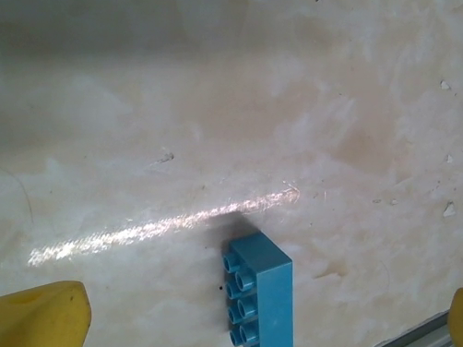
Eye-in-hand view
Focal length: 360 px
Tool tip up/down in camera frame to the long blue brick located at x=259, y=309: down
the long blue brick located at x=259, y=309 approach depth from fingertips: 0.053 metres
